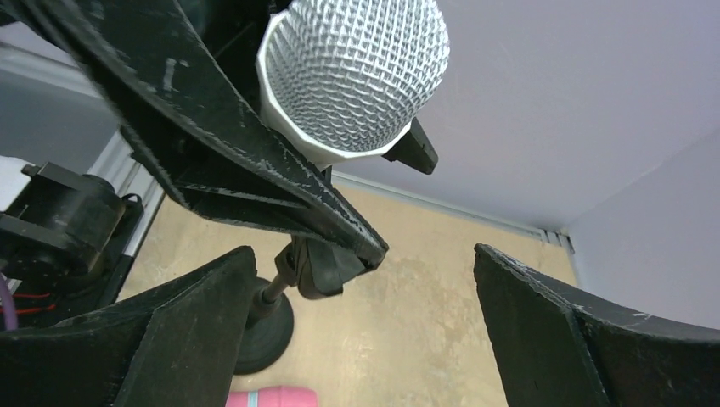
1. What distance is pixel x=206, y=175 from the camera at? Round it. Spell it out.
Twelve centimetres.
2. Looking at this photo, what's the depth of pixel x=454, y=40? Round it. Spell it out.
Forty-eight centimetres.
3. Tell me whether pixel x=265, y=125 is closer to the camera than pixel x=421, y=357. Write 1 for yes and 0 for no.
1
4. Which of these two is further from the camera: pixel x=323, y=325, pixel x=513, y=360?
Pixel x=323, y=325.
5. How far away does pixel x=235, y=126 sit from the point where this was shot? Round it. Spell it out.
Nine centimetres.
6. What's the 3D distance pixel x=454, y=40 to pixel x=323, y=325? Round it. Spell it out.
Forty centimetres.
